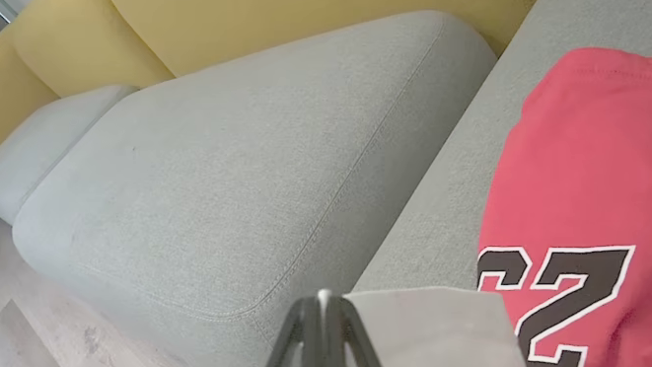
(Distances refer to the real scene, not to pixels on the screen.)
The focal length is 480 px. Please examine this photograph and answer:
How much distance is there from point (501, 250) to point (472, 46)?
1.572 ft

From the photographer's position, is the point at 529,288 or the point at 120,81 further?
the point at 120,81

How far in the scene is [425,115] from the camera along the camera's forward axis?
606 mm

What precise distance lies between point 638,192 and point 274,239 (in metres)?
0.35

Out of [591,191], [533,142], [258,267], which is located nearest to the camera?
[591,191]

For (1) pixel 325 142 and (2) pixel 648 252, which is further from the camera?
(1) pixel 325 142

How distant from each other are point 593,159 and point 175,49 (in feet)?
4.21

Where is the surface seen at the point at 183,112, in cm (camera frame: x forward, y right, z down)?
(91.8, -26.1, -12.7)

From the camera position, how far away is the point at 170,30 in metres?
1.32

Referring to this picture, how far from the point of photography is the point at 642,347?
186 millimetres

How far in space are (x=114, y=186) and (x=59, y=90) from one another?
1.67 metres

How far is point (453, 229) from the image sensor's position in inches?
13.80

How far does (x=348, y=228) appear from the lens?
0.52 m

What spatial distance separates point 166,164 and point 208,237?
25.6 cm

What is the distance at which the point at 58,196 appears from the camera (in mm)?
1035

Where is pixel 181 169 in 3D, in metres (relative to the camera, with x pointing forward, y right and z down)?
(0.731, -0.215, -0.020)

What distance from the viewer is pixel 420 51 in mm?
651

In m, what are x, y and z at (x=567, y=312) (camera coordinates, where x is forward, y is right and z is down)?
(0.215, 0.111, 0.059)

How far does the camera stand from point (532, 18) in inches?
20.82

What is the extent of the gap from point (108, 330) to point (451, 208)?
1194 millimetres

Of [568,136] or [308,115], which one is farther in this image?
[308,115]

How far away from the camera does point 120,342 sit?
1.19 m

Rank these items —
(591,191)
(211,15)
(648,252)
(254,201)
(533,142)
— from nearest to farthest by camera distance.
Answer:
(648,252)
(591,191)
(533,142)
(254,201)
(211,15)
